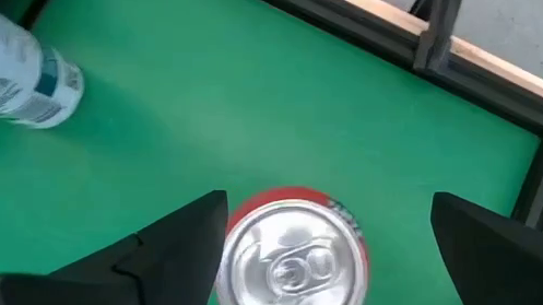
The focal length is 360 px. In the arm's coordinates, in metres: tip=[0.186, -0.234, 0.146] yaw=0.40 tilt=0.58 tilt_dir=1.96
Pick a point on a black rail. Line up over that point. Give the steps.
Black rail: pixel (382, 28)
Spot straight below the gripper: (324, 211)
Offset right in the image ≈ 0.053 m
Offset up in the image ≈ 0.140 m
Image right, in the arm's axes = (cos(yaw), sin(yaw)) = (cos(0.40), sin(0.40)) = (0.921, 0.389)
Image up, in the arm's axes = (-sin(yaw), cos(yaw)) = (-0.389, 0.921)
Move = offset right * image right + offset up * image up = 0.053 * (0.921, 0.389) + 0.140 * (-0.389, 0.921) = (-0.006, 0.150) m
Target = tip + move = (0.186, -0.234) + (-0.006, 0.150) = (0.180, -0.084) m
Distance to move = sqrt((-0.006)^2 + 0.150^2) = 0.150 m
Lined up before the move (within 0.02 m)? 0.150 >= 0.02, so no
